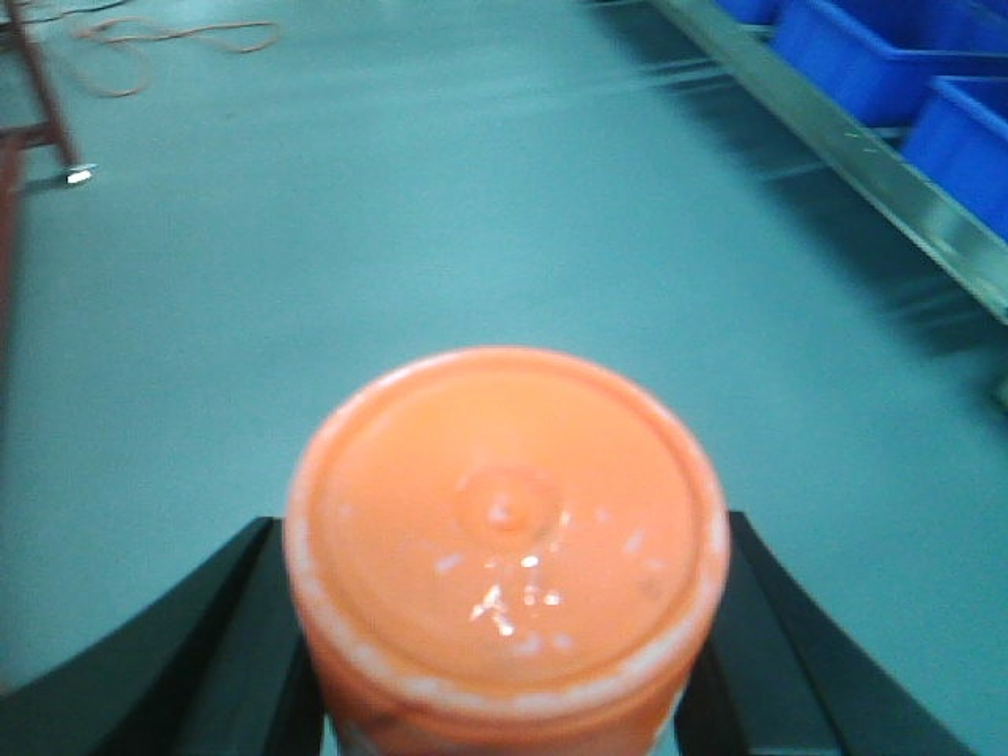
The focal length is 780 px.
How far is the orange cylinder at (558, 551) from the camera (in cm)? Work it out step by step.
Actual size ≈ 5.0 cm
Opposite edges: (285, 551), (730, 551)
Size in pixels = 730 − 285 = 445 px
Depth = focal length × actual size / size in pixels = 780 × 5.0 / 445 = 8.8 cm
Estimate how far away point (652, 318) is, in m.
1.63
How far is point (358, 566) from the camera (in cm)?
8.6
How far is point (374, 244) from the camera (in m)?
1.76
